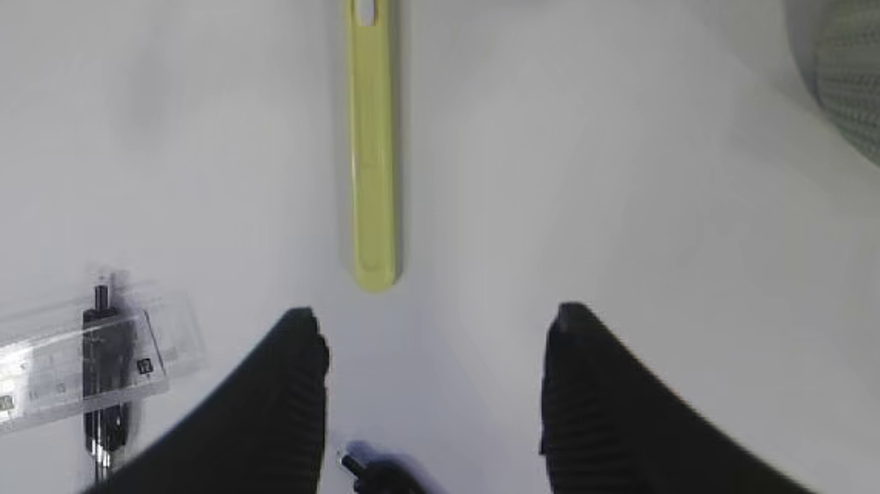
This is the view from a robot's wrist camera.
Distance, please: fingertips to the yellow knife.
Around 0.14 metres to the yellow knife.
